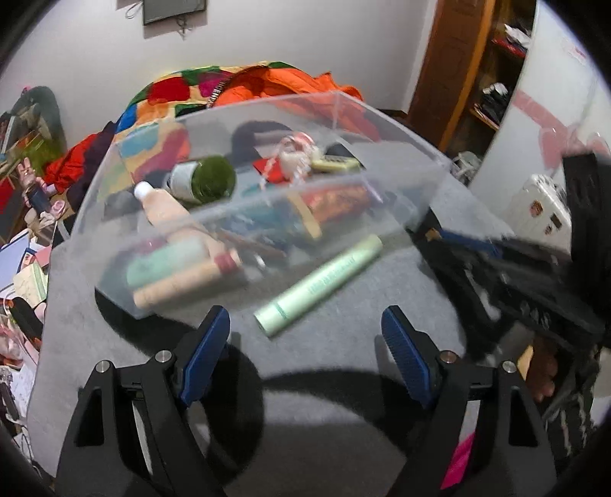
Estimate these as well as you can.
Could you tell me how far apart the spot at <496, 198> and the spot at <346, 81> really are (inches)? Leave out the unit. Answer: 59.6
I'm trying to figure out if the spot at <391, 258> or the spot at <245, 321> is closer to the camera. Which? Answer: spot at <245, 321>
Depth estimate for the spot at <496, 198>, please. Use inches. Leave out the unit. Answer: 38.4
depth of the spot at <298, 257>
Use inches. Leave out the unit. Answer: 6.3
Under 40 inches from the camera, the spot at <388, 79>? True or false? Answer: false
